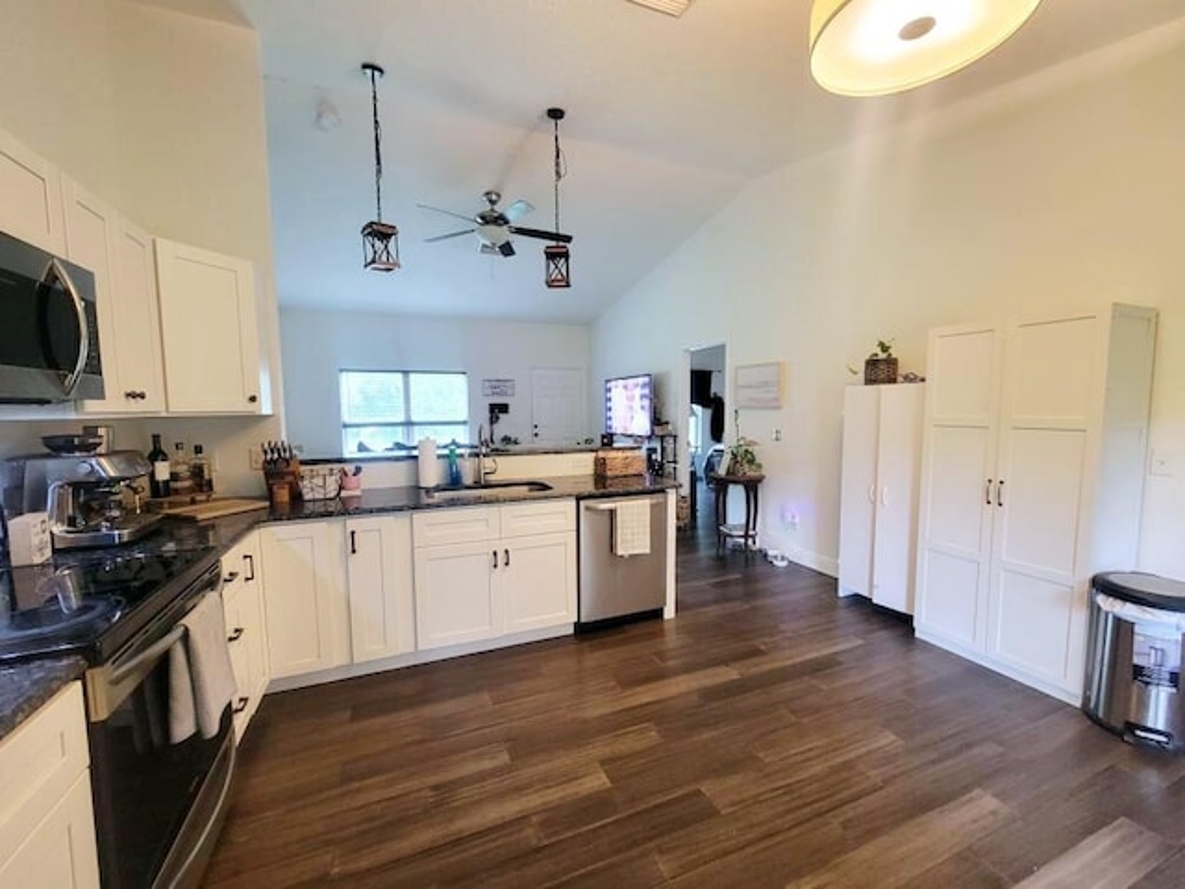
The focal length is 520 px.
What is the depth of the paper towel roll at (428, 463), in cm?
328.8
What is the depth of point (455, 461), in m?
3.418
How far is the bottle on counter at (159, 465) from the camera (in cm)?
260.5
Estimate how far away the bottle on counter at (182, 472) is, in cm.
270.5
